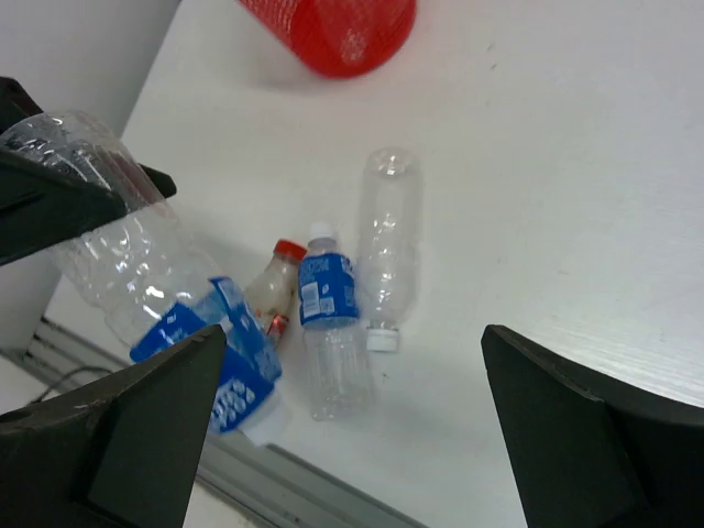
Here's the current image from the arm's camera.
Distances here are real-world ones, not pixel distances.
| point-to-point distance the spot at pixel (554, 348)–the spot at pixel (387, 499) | 0.219 meters |
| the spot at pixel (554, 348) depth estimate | 0.402 meters |
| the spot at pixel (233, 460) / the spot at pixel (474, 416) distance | 0.286 meters |
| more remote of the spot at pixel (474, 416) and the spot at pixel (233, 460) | The spot at pixel (233, 460) |
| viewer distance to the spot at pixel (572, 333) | 0.400 meters |
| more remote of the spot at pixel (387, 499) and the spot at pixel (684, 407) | The spot at pixel (387, 499) |
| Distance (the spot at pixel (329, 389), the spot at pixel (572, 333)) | 0.252 meters |
